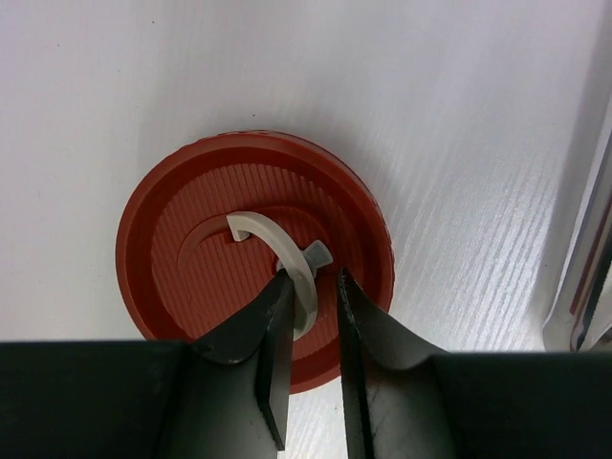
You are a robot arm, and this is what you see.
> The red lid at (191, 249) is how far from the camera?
16.5cm.
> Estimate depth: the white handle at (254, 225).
14.8cm.
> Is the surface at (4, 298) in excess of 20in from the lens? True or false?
False.
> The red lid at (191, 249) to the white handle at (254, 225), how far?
3.7cm.
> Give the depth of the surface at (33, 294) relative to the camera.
21.3cm.
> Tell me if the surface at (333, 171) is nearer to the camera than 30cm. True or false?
True.
